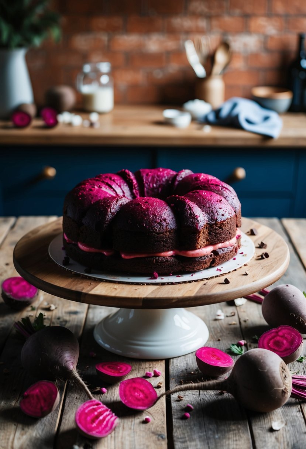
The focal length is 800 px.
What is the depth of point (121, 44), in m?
2.15
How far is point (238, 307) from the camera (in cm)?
127.5
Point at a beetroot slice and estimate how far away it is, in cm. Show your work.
Location: (282, 342)
Edges: (261, 335), (302, 349)
Apparent size = √((302 − 261)² + (349 − 335)²) = 43 px
Actual size ≈ 6.1 cm
Distance = focal length × actual size ÷ apparent size = 800 × 6.1 ÷ 43 = 113.5 cm
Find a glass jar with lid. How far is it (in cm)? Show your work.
Location: (96, 87)
Edges: (93, 62), (99, 112)
Apparent size = √((99 − 93)² + (112 − 62)²) = 50 px
Actual size ≈ 12.9 cm
Distance = focal length × actual size ÷ apparent size = 800 × 12.9 ÷ 50 = 206.4 cm
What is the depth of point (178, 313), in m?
1.20
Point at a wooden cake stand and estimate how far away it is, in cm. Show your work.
Location: (150, 303)
Edges: (20, 274), (275, 280)
Apparent size = √((275 − 20)² + (280 − 274)²) = 255 px
Actual size ≈ 36.9 cm
Distance = focal length × actual size ÷ apparent size = 800 × 36.9 ÷ 255 = 115.8 cm
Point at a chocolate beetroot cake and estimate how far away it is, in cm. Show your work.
Location: (151, 222)
Edges: (62, 222), (240, 220)
Apparent size = √((240 − 62)² + (222 − 220)²) = 178 px
Actual size ≈ 25.6 cm
Distance = focal length × actual size ÷ apparent size = 800 × 25.6 ÷ 178 = 115.1 cm
